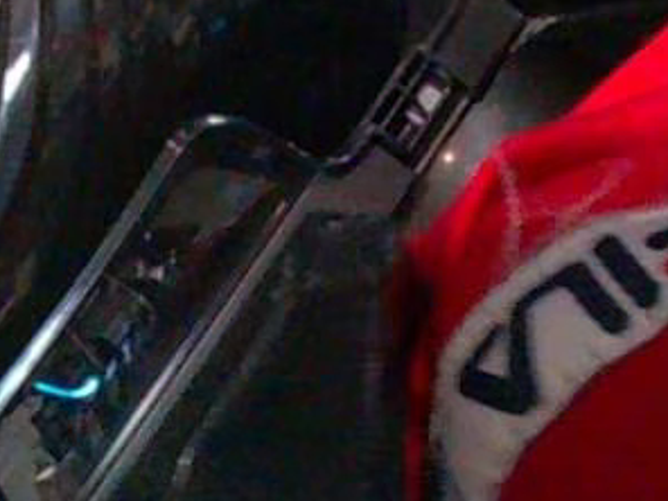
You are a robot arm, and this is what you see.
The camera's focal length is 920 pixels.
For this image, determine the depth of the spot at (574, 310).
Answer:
Around 6.7 cm.
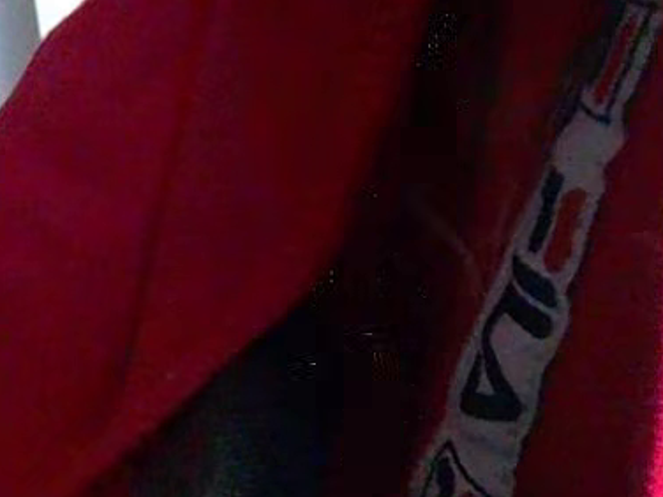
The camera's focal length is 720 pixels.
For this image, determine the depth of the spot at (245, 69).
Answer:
Around 6.3 cm.
